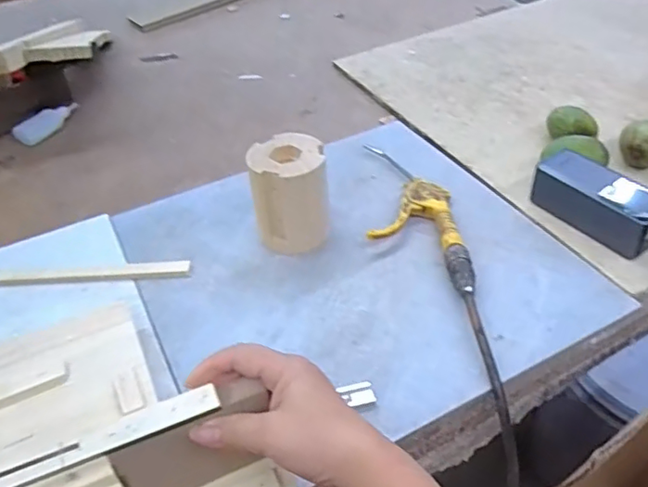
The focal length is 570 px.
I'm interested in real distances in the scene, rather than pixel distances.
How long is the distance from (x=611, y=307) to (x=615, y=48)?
549mm

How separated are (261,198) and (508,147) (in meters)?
0.336

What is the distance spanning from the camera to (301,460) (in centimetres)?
31.5

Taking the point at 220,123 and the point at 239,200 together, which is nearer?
the point at 239,200

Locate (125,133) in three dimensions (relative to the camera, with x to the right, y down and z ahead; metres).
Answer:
(-0.277, -0.154, 0.800)

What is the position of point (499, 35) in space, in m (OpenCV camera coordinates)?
(0.287, -0.340, 0.938)

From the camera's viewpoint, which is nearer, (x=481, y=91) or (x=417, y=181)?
(x=417, y=181)

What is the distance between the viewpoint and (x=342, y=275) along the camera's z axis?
0.575 m

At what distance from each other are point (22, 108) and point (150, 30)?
32.0 cm

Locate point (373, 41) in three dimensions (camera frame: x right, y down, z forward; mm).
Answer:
(88, -361, 1022)

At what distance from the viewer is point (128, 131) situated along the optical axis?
2.632ft

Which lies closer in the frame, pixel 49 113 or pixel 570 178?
pixel 570 178

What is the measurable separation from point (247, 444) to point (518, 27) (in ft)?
2.869

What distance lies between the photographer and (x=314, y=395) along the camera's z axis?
12.92 inches

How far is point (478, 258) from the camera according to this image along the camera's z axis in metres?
0.579

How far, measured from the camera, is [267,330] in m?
0.522

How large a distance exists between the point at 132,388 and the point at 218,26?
0.774 metres

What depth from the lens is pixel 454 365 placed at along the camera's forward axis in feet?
1.602

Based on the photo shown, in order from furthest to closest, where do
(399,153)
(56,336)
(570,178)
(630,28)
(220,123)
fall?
(630,28)
(220,123)
(399,153)
(570,178)
(56,336)

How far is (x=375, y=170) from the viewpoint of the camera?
697 mm

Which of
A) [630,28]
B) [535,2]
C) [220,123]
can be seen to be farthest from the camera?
[535,2]

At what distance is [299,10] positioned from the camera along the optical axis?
1.076 m

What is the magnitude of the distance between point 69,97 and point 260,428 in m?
0.694
